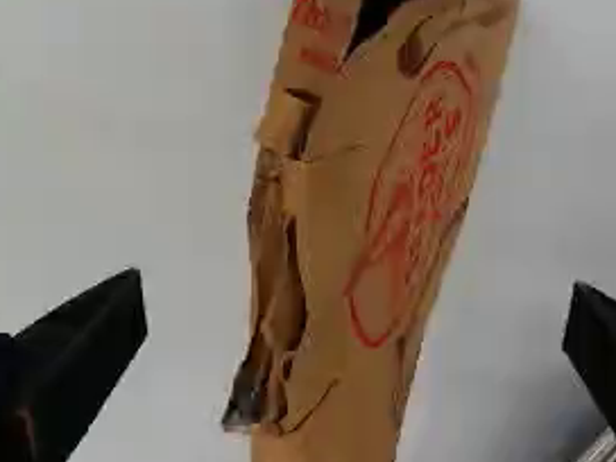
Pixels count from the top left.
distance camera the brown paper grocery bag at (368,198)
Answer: 25.4 centimetres.
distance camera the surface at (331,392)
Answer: 26.0 centimetres.
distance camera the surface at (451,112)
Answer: 34.1 centimetres.
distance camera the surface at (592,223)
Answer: 51.1 centimetres.
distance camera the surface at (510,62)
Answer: 46.5 centimetres.
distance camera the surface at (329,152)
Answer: 20.1 centimetres.
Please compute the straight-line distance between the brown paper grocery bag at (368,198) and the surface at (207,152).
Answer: 32.4 centimetres.
